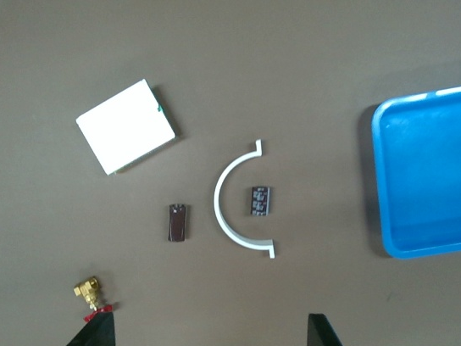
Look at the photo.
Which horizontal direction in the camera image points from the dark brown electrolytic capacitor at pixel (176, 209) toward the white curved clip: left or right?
right

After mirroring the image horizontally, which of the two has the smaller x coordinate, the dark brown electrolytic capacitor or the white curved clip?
the white curved clip

